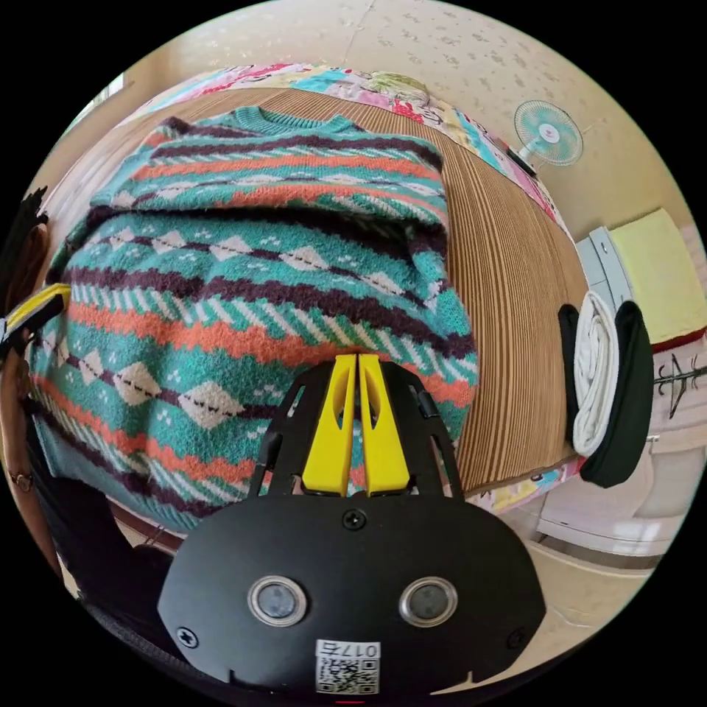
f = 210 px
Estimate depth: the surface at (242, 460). About 12.8 cm.
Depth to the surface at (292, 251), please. About 16.0 cm.
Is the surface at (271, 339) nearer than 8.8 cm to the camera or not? Nope.
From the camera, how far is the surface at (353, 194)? About 13.8 cm.
